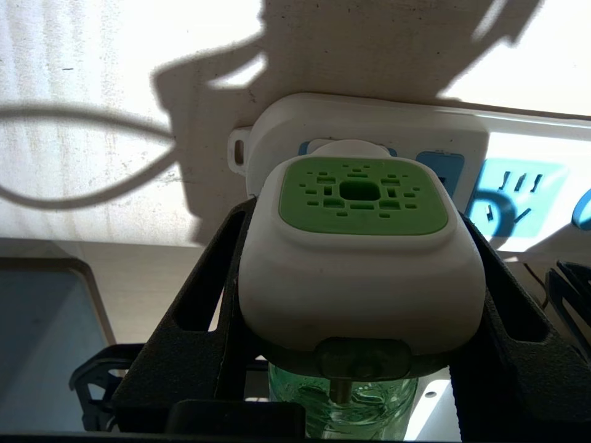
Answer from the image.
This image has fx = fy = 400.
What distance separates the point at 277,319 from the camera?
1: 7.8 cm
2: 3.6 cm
1
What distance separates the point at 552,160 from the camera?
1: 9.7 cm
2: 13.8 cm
2
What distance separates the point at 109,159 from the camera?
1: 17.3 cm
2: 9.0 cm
1
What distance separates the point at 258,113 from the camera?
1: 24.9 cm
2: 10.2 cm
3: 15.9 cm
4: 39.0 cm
3
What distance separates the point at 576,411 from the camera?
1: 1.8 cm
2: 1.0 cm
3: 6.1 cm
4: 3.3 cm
3
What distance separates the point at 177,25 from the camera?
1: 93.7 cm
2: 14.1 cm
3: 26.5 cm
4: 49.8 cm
2
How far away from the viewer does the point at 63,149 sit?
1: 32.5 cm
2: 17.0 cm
2
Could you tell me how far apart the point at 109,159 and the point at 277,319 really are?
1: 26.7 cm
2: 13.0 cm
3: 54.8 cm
2
